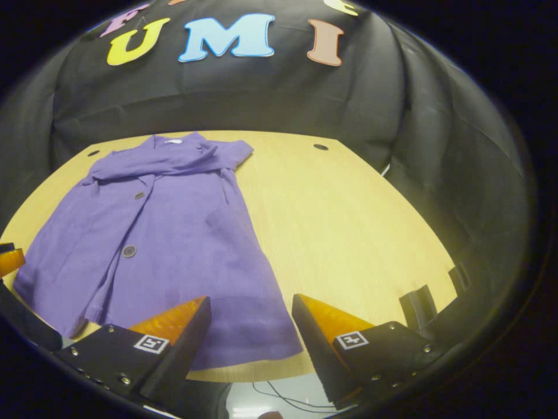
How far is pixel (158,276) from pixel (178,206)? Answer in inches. 5.1in
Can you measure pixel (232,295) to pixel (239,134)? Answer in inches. 24.4in
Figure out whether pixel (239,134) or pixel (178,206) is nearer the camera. pixel (178,206)
